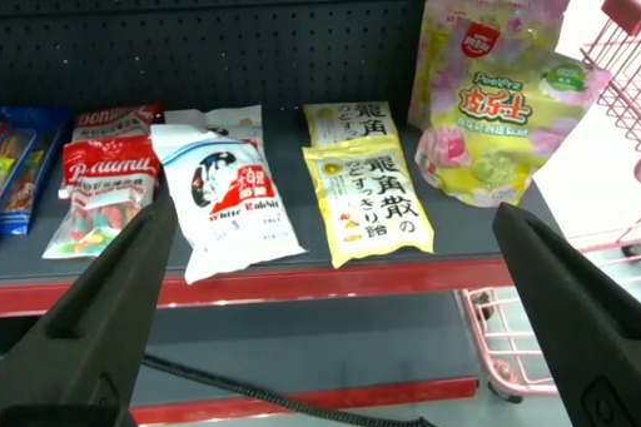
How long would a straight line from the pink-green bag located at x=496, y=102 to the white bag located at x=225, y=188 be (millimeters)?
Going straight from the pink-green bag located at x=496, y=102 to the white bag located at x=225, y=188 covers 310 millimeters.
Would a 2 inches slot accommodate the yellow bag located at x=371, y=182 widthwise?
No.
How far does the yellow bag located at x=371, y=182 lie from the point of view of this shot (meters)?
The range from the camera to the yellow bag located at x=371, y=182 is 0.508 meters.
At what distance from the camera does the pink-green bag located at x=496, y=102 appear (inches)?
The pink-green bag located at x=496, y=102 lies at roughly 17.3 inches from the camera.
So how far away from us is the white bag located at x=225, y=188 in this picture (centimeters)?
The white bag located at x=225, y=188 lies at roughly 46.7 centimeters from the camera.
